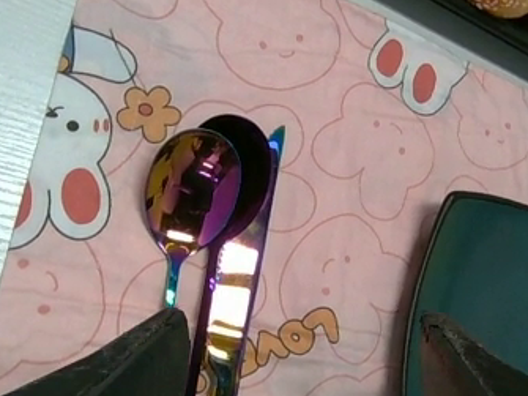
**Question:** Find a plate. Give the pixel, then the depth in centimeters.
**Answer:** column 525, row 313, 35 cm

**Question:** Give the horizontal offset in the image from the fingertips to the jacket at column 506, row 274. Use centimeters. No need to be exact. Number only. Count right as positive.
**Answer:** jacket not found

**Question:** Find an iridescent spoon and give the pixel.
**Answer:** column 189, row 194

